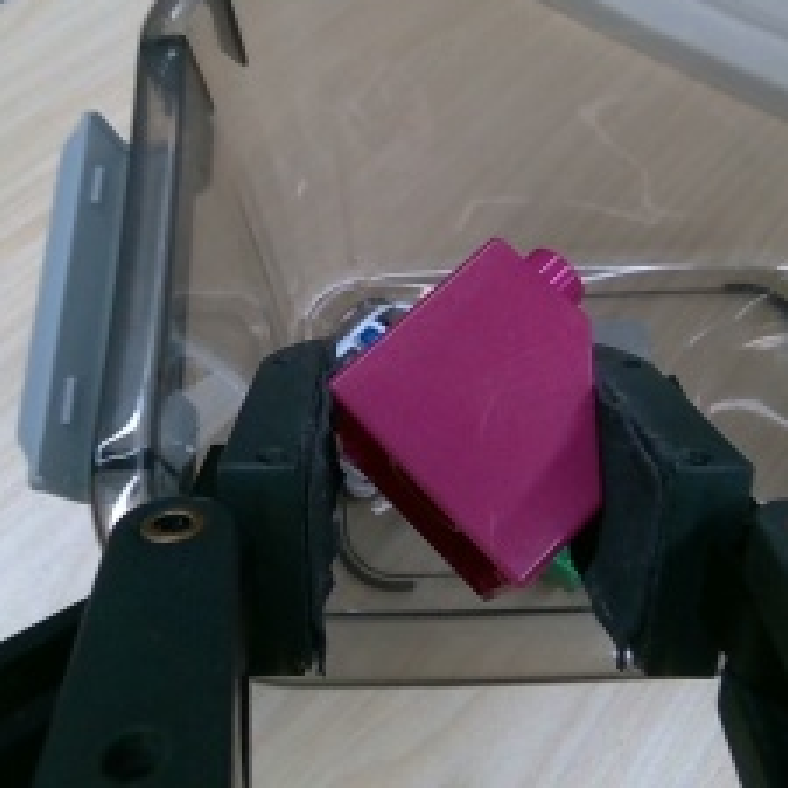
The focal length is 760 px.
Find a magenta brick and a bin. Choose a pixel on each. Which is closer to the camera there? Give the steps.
Magenta brick: pixel (478, 408), depth ~ 9.2 cm
Bin: pixel (204, 246), depth ~ 17.2 cm
Depths: 9.2 < 17.2
Closer to the camera: magenta brick
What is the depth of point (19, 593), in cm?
23.9
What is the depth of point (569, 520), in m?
0.09
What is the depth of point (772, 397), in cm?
26.6
